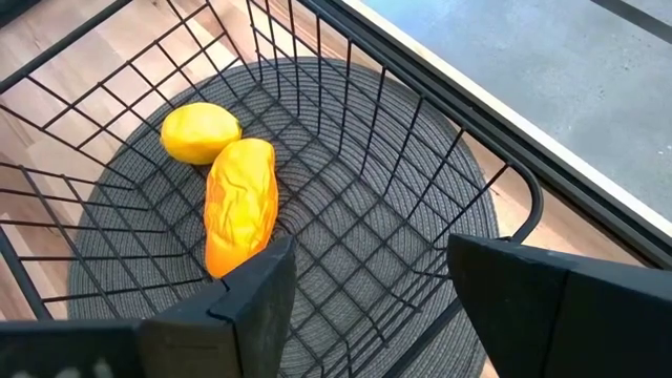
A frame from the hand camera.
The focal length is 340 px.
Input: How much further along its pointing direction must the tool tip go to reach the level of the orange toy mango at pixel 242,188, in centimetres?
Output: 14.7 centimetres forward.
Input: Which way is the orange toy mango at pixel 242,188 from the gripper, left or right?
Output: Left, judging by the image.
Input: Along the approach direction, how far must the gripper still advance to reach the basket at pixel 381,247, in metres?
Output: Around 0.154 metres to go.
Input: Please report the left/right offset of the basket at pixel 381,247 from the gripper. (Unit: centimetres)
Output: 2.2 centimetres right to line up with the basket at pixel 381,247.
